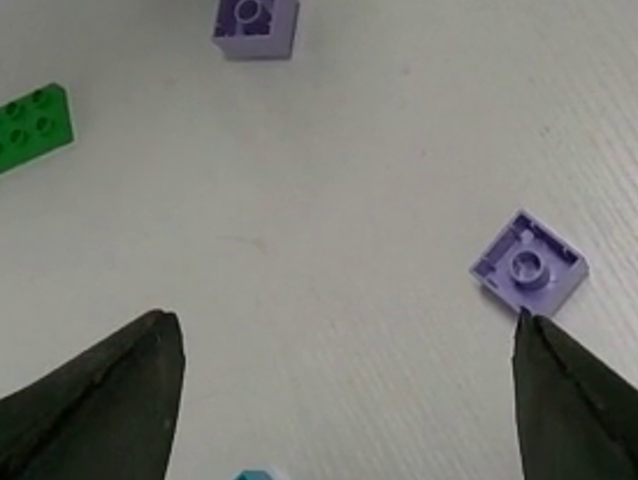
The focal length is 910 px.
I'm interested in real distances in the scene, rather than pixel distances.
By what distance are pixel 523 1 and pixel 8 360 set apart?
0.294m

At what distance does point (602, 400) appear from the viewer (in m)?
0.105

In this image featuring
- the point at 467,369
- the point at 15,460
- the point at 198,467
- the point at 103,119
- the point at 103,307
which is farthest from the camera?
the point at 103,119

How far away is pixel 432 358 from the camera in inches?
14.48

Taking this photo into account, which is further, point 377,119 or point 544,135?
point 377,119

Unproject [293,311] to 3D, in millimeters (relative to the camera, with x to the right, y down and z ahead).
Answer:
(-11, 31, 397)

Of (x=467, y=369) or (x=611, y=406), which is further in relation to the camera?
(x=467, y=369)

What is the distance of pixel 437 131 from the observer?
0.393 m

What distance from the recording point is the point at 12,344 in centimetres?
44.9

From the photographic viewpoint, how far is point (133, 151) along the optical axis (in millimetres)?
452

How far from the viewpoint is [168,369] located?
14.3 centimetres

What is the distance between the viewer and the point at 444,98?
0.396 m

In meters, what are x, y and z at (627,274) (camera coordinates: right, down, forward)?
(0.120, 0.014, 0.347)

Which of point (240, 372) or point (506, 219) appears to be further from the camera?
point (240, 372)

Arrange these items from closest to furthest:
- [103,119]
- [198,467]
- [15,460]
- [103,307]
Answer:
1. [15,460]
2. [198,467]
3. [103,307]
4. [103,119]

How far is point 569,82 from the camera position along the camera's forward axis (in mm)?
375

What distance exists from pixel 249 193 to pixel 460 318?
0.382 ft

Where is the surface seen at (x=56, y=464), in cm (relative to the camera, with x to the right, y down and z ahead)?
(-2.7, 2.3, 9.5)

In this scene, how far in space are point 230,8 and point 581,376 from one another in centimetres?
35.3

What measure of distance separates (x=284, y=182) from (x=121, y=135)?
0.312ft

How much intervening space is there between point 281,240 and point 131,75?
0.127 metres

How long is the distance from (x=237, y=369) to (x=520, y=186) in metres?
0.145

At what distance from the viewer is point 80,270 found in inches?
17.55
